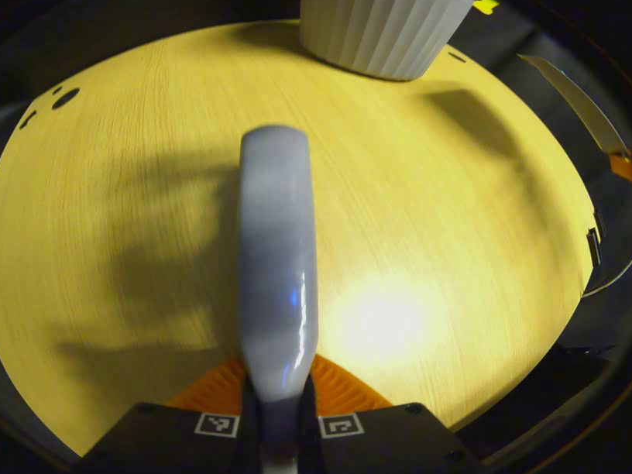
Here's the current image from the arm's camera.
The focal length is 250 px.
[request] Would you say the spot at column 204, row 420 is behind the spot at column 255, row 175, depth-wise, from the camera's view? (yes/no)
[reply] No
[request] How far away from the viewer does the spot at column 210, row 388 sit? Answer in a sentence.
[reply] From the lens, the spot at column 210, row 388 is about 3.2 inches away.
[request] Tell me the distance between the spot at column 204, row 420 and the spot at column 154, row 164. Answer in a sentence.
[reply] From the spot at column 204, row 420 to the spot at column 154, row 164 it is 7.3 inches.
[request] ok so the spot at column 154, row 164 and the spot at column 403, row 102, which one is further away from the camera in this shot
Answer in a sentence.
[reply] Between the spot at column 154, row 164 and the spot at column 403, row 102, the greater distance from the camera belongs to the spot at column 403, row 102.
